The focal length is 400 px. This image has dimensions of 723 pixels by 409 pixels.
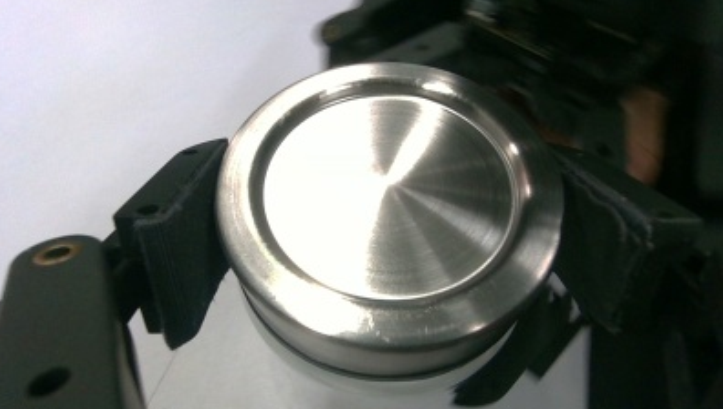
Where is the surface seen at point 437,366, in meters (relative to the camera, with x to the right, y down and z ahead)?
(0.014, 0.030, 0.074)

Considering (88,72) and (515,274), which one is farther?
(88,72)

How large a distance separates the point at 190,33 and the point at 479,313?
0.34m

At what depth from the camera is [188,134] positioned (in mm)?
267

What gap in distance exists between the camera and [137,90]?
0.28 metres

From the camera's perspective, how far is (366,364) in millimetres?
71

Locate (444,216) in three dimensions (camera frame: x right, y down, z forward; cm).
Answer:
(1.7, 0.2, 8.1)

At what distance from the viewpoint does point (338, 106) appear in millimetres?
94

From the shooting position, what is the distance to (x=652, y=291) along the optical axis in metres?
0.07

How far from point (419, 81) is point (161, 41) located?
0.966ft

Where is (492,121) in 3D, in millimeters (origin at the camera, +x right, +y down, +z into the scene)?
(30, -19, 90)

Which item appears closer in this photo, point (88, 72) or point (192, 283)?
point (192, 283)

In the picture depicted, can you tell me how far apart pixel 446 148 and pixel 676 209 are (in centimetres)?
4.4

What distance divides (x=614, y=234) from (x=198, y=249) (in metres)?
0.08

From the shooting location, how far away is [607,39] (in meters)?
0.10

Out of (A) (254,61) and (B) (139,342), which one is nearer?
(B) (139,342)

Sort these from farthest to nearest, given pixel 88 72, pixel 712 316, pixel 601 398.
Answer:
pixel 88 72 → pixel 601 398 → pixel 712 316

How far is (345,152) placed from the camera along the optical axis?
8.8 centimetres

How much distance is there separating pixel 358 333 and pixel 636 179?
0.07 meters

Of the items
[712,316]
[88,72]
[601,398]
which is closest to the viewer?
[712,316]

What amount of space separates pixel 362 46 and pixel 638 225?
0.326 ft

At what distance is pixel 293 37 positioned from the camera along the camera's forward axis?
0.33m

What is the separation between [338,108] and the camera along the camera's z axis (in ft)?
0.31
